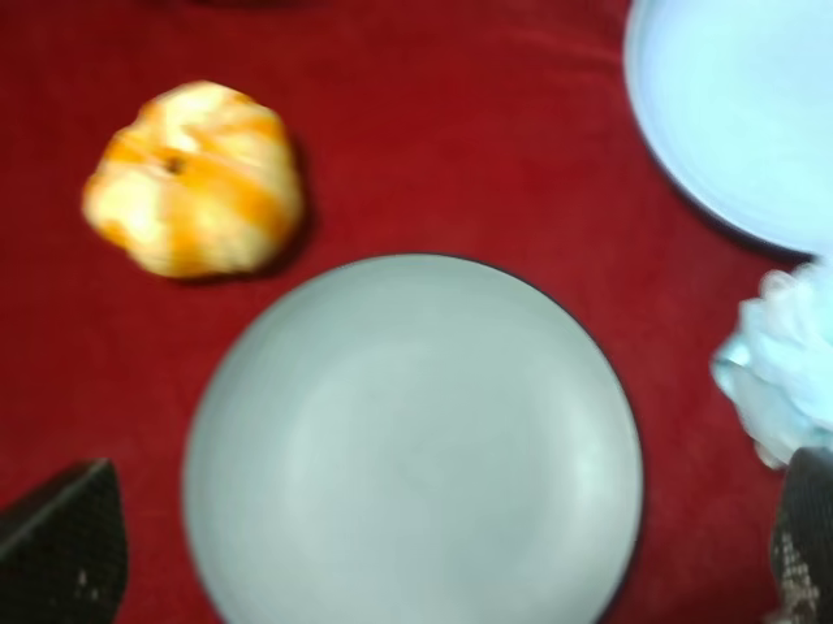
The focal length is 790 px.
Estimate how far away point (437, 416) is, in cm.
41.1
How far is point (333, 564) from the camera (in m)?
0.39
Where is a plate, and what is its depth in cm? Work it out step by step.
Position in the image: (414, 445)
Opposite edges: (191, 439), (637, 439)
Size in pixels = 637 − 191 = 446 px
Physical size ≈ 22.1 cm
Depth = focal length × physical size ÷ size in pixels = 790 × 22.1 ÷ 446 = 39.1 cm
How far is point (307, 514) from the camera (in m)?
0.39
